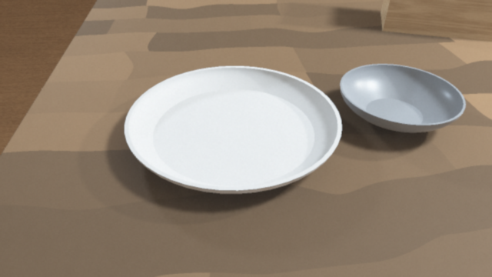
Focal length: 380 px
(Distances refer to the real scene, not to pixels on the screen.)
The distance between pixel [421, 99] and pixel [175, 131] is 7.3 in.
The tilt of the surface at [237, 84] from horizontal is 31°.
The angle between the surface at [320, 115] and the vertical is 55°.
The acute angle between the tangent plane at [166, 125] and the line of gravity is 90°.
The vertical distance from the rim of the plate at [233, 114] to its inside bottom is 0.5 in.
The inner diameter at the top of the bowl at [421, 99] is 3.2 in.
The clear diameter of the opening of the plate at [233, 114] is 5.3 in.
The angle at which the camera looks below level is 37°.
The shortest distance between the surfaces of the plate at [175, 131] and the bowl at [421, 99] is 0.3 in.
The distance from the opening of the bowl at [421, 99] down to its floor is 0.7 in.
